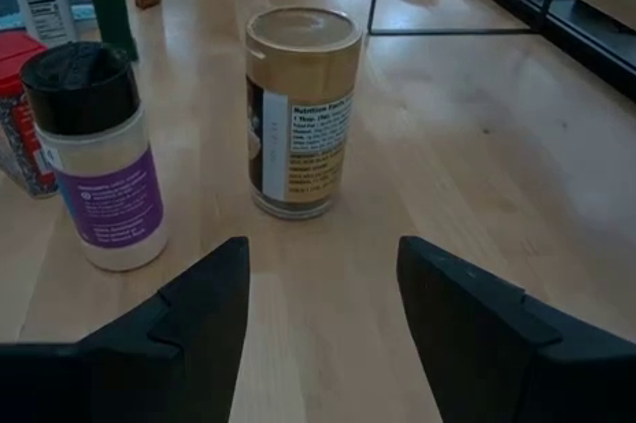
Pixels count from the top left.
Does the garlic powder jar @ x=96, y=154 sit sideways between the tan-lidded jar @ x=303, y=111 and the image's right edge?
No.
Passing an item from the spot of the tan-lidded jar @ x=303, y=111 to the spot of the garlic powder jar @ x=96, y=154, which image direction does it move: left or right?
Left.
